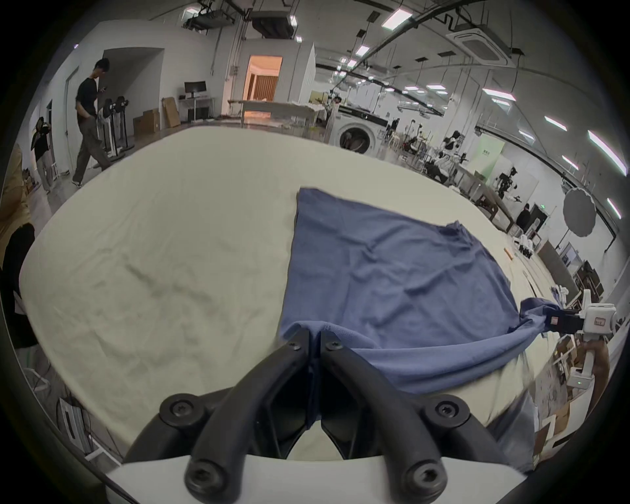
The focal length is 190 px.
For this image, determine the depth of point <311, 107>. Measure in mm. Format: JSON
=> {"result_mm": 1427}
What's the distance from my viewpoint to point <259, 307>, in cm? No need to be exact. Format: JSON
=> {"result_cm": 20}
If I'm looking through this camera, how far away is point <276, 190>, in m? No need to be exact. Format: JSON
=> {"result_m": 0.39}
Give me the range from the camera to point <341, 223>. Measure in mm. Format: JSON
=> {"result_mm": 355}
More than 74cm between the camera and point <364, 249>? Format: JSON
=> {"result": false}
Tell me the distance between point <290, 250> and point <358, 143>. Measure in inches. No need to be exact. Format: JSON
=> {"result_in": 92}
